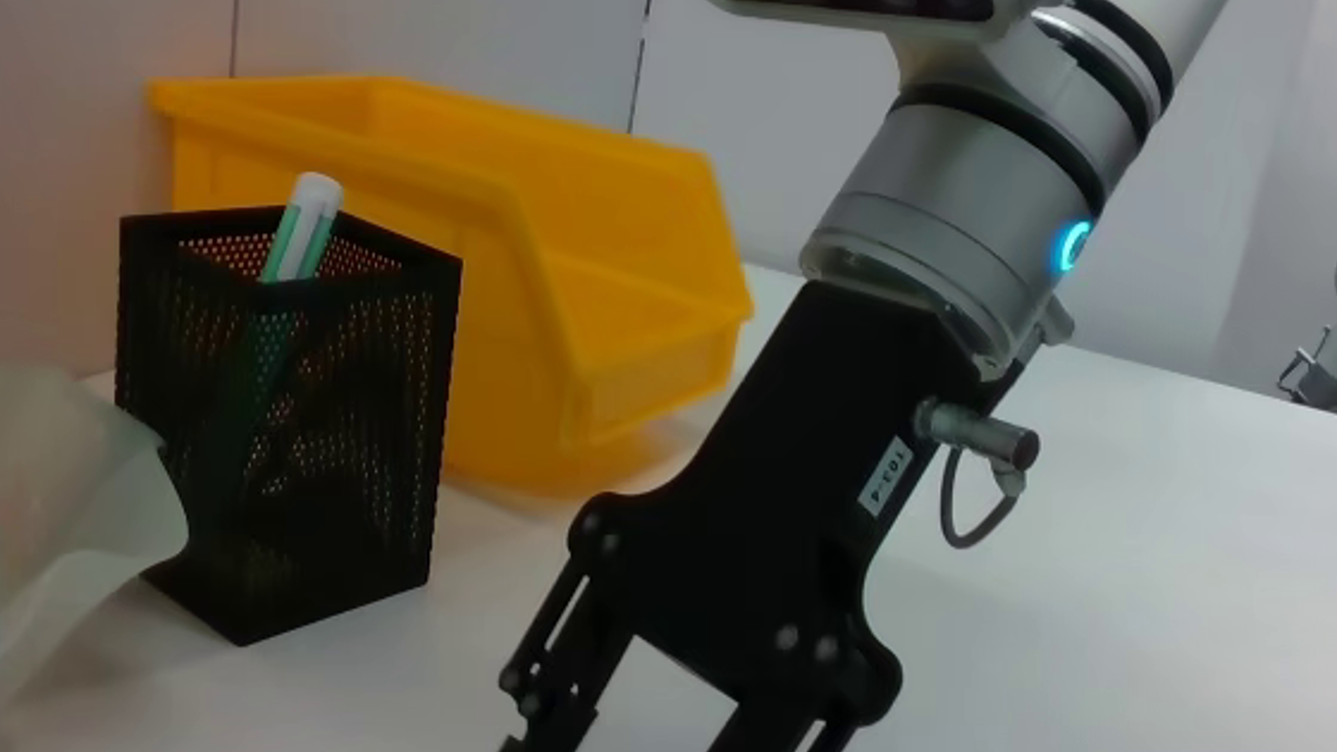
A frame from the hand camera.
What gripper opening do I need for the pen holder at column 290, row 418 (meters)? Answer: Around 0.087 meters
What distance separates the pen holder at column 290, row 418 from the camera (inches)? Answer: Around 16.0 inches
